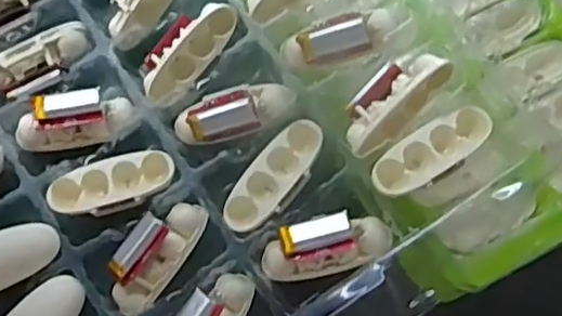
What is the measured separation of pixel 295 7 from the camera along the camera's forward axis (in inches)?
14.61

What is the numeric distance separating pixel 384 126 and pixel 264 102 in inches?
2.53

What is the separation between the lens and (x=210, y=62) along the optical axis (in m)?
0.370

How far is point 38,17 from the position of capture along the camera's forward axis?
1.225 ft

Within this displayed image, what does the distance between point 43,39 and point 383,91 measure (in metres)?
0.183

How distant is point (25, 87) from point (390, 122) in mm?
195

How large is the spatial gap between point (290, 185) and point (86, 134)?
117 mm

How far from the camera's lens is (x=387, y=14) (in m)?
0.356

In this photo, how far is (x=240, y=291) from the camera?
1.110 ft

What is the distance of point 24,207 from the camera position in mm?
342

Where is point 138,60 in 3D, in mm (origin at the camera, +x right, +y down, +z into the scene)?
(-81, -55, 377)

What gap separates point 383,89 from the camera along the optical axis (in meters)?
0.346

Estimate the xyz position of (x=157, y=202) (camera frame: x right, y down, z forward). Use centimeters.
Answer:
(-6.3, 2.3, 34.1)

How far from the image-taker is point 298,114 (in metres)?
0.345

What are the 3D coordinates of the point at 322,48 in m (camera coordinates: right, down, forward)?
(0.021, -0.057, 0.350)

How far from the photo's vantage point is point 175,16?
1.220 feet

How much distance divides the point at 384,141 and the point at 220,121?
0.084m
